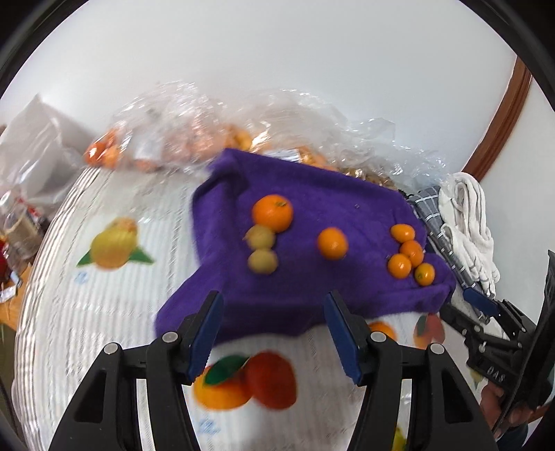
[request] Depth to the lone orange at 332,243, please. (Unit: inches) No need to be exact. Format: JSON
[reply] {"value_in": 9}
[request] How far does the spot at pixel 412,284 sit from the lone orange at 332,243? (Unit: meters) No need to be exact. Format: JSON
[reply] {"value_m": 0.14}
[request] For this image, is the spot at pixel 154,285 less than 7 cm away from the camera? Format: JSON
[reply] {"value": false}
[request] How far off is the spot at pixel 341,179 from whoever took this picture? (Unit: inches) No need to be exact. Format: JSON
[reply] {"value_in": 12}
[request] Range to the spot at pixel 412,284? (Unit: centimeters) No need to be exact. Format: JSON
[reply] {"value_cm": 25}
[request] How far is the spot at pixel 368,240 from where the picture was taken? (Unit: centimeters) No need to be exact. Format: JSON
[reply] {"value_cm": 28}
